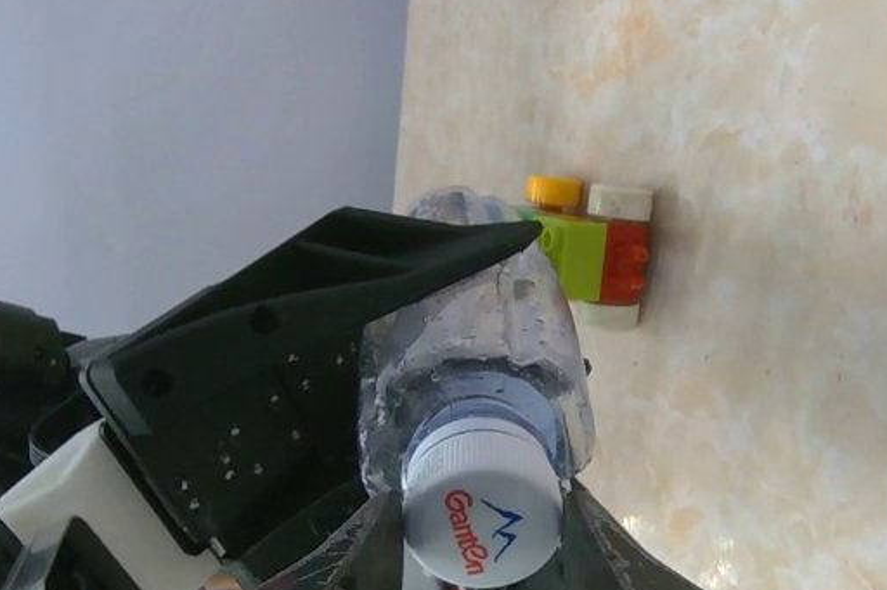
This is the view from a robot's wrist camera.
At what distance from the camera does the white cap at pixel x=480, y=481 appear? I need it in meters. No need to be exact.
0.14 meters or so.

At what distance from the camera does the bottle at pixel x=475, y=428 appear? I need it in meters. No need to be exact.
0.15 meters or so.

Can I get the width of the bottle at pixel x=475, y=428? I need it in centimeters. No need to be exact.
Best guess: 6 centimeters.

